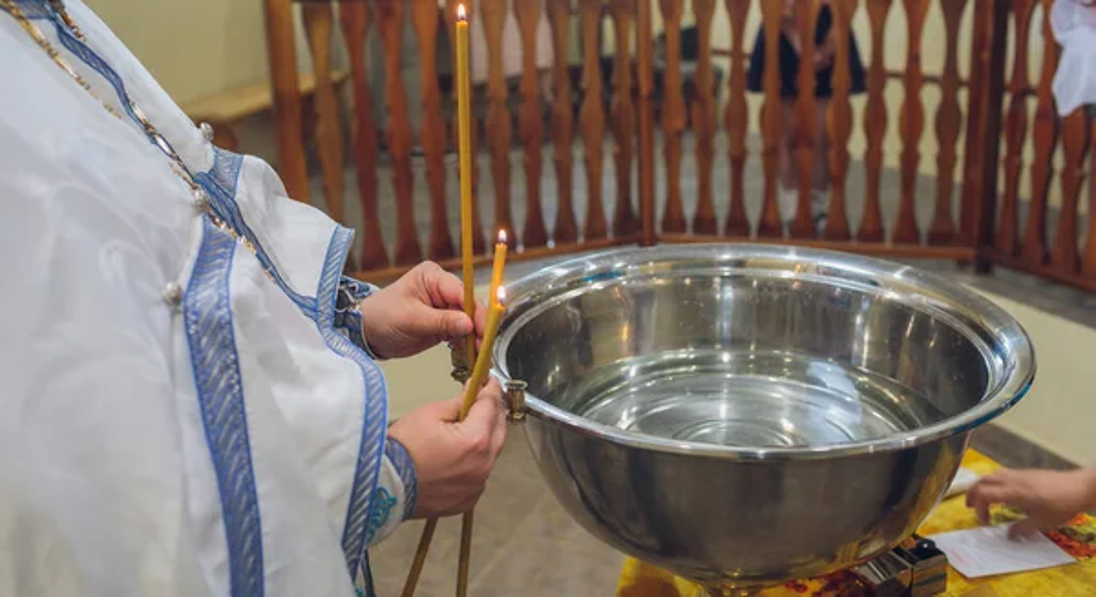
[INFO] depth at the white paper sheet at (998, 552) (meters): 1.94
